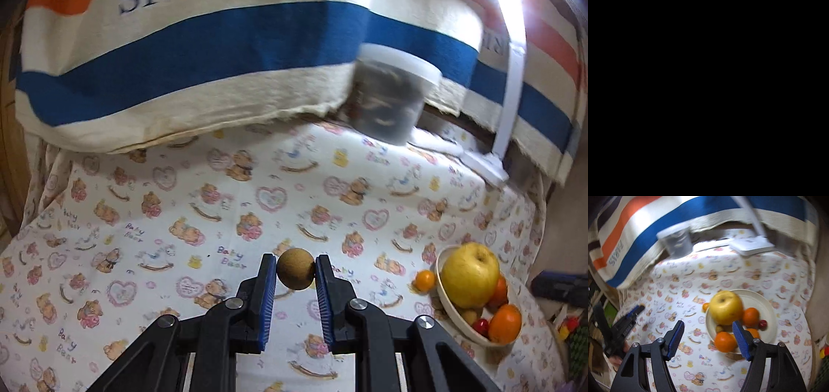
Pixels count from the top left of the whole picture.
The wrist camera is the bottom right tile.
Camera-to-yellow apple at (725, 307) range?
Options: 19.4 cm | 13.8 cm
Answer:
19.4 cm
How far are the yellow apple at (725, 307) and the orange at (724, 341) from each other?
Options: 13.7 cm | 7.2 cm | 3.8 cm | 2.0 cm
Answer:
7.2 cm
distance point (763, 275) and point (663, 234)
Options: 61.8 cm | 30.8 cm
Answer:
30.8 cm
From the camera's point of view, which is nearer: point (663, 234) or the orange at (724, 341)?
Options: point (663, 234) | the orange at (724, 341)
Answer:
the orange at (724, 341)
